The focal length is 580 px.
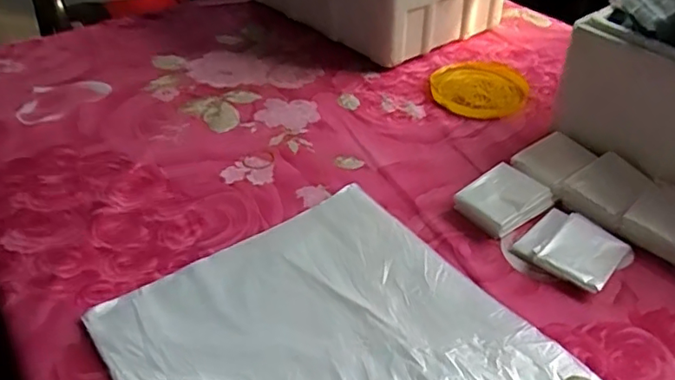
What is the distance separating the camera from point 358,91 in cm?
83.9

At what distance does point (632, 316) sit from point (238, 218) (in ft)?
1.301

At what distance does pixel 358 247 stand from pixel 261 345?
0.459ft

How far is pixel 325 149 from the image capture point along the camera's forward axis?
73.0 centimetres

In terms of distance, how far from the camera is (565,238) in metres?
0.572

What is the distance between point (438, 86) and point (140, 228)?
1.451 feet

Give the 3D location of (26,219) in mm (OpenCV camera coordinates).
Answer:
(-338, 32, 635)

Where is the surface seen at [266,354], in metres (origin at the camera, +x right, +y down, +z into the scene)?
(-0.061, 0.143, 0.508)

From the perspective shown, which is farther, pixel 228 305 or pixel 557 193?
pixel 557 193

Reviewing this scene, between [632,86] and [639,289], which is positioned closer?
[639,289]

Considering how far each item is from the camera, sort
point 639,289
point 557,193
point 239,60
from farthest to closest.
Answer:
point 239,60, point 557,193, point 639,289

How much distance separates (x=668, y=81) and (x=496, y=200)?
0.229 metres

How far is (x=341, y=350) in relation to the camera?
1.671 ft

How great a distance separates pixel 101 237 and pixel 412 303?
1.092 ft

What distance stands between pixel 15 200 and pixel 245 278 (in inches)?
11.44

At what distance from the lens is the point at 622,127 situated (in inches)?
26.54

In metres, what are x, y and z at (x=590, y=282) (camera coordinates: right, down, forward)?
(0.232, 0.085, 0.536)

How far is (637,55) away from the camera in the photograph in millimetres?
627

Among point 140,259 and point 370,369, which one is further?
point 140,259

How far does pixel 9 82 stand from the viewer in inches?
32.86

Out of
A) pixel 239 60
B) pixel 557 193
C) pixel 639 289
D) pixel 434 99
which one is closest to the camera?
pixel 639 289

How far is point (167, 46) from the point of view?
97.7cm

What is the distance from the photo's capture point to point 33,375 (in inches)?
19.39
